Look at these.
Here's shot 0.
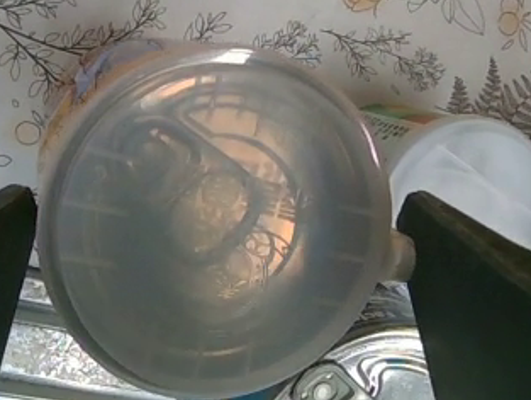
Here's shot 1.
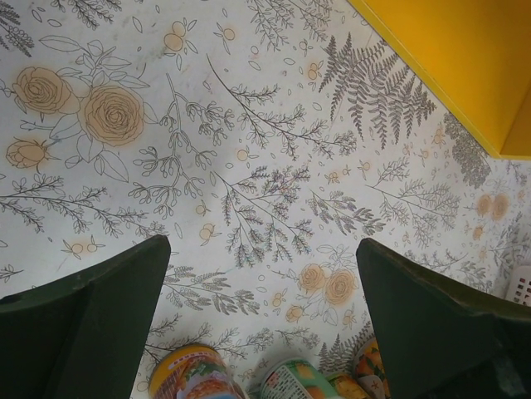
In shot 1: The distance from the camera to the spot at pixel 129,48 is 210mm.
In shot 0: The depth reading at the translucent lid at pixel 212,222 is 122mm.
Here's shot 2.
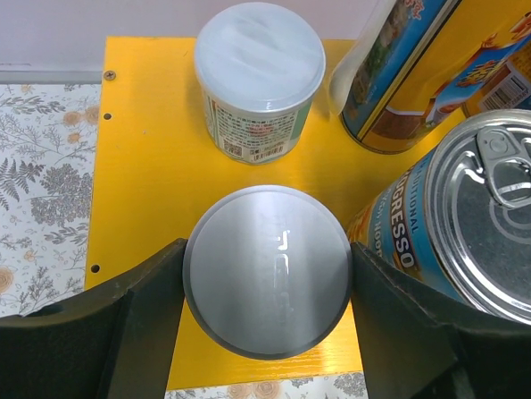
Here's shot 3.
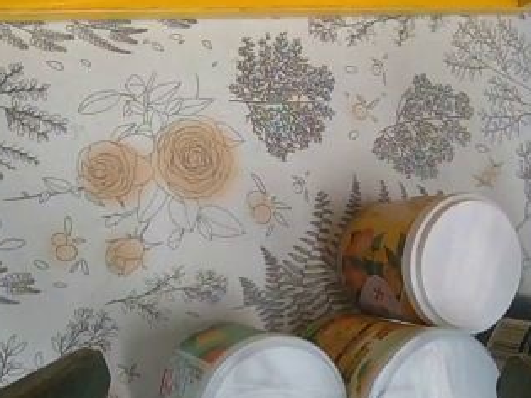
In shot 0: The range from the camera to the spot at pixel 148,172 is 114mm.
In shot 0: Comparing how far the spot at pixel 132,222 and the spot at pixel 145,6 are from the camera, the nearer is the spot at pixel 132,222.
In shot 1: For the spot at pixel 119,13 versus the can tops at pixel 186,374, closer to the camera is the spot at pixel 119,13.
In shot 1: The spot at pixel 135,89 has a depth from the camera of 215mm.
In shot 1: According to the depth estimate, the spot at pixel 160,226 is 240mm from the camera.
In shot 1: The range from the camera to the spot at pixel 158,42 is 217mm.
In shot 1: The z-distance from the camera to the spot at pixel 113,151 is 217mm.
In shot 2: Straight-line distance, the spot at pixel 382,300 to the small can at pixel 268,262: 51mm.
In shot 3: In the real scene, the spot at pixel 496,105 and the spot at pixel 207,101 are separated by 185mm, point to point.
